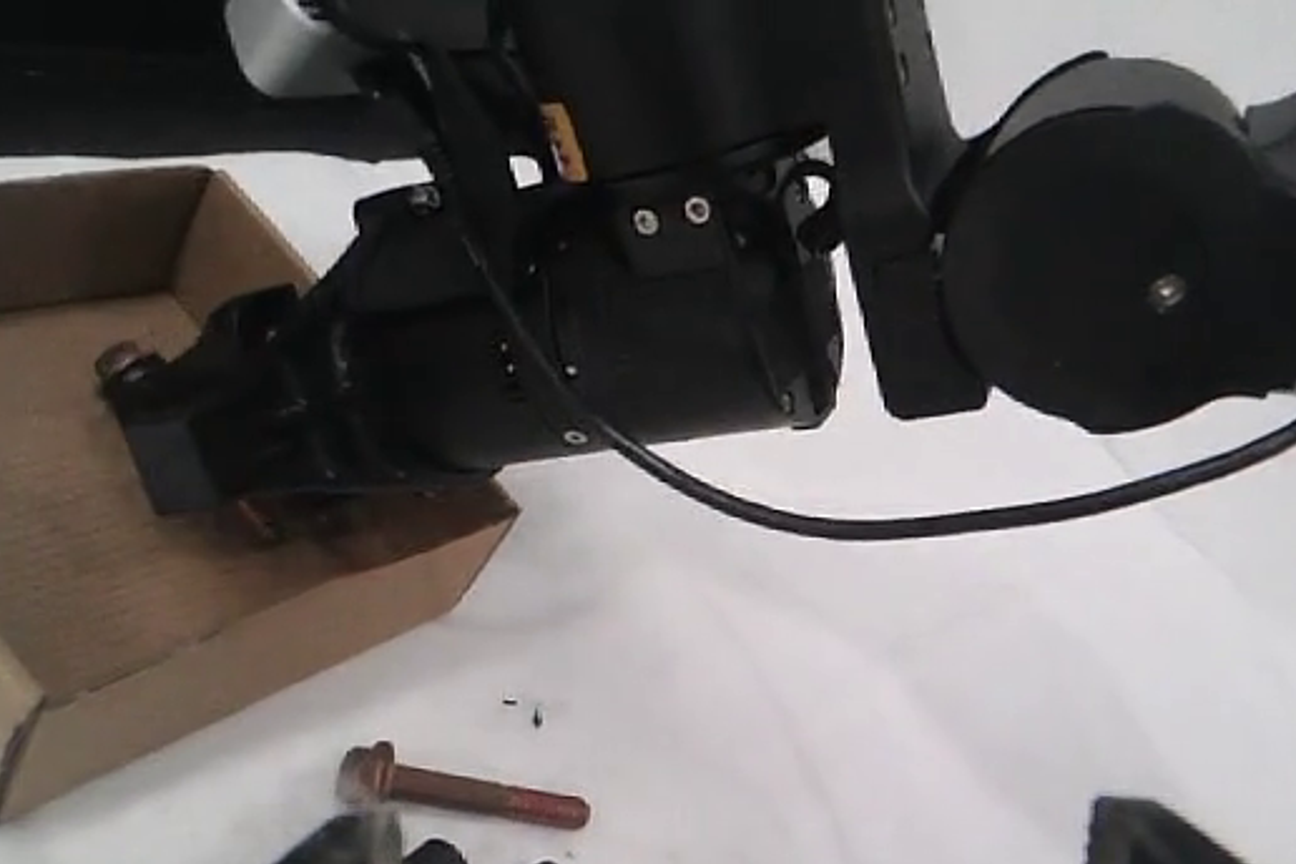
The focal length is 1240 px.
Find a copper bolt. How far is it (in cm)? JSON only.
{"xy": [367, 777], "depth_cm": 32.7}
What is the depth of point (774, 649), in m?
0.47
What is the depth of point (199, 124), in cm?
48.1
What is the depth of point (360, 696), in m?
0.36
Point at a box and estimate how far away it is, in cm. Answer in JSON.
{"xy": [101, 629], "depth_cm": 32.4}
